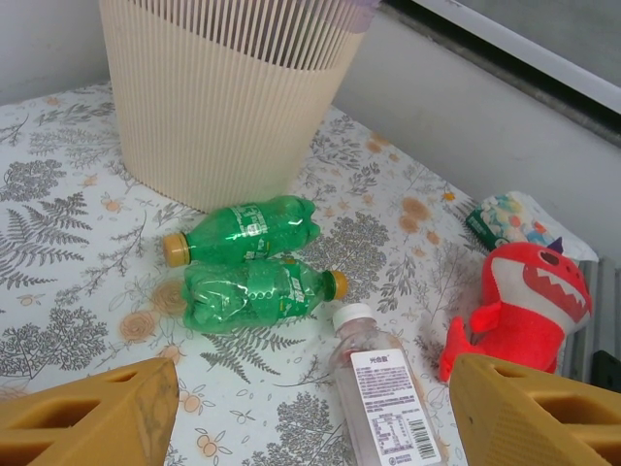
Q: Seen from the camera, would moving leftward make the gripper's sideways miss of the red plush shark worse?
A: Yes.
Q: If a person looks straight into the lens, is the red plush shark on their left side relative to the white cap @ (347, 313)?
A: Yes.
